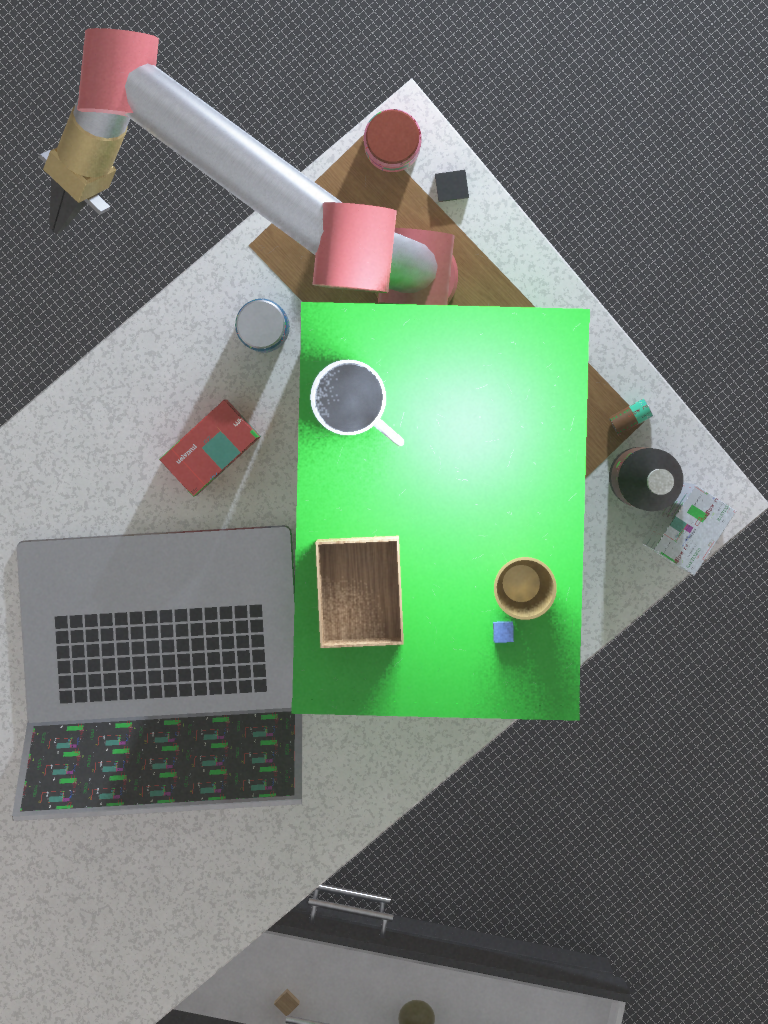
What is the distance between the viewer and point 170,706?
3.668 metres

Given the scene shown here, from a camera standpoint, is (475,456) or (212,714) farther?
(212,714)

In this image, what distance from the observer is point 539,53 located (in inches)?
175.36

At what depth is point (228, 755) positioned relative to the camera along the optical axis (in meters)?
3.573

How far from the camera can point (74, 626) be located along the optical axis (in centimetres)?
366.4

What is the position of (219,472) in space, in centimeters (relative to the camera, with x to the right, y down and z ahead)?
(-20.5, -4.9, 359.7)

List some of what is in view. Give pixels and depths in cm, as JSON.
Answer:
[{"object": "battery", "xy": [630, 416], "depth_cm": 364.0}, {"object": "box", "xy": [210, 447], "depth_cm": 359.6}]

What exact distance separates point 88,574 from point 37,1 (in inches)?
46.55

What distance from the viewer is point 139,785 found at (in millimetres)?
3523

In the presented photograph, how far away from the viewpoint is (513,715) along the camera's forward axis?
123.47 inches

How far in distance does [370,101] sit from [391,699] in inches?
61.54

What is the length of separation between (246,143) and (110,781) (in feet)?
2.733

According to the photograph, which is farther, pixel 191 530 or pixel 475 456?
pixel 191 530

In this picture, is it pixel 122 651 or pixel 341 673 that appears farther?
pixel 122 651

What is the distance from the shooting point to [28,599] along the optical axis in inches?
144.23

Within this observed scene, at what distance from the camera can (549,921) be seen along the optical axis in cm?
449.6

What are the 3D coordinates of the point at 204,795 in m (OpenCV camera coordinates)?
(-0.217, 0.343, 3.495)

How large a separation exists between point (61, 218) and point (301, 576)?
0.582 metres
